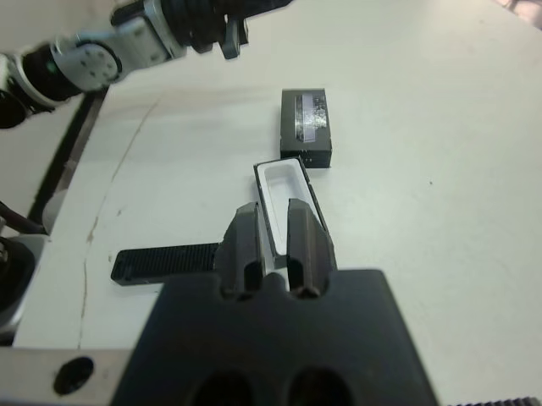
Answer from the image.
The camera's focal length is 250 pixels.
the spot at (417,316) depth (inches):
7.4
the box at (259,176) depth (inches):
9.5
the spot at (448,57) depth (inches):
15.7
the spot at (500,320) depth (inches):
7.2
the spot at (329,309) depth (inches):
2.1
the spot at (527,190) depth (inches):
9.8
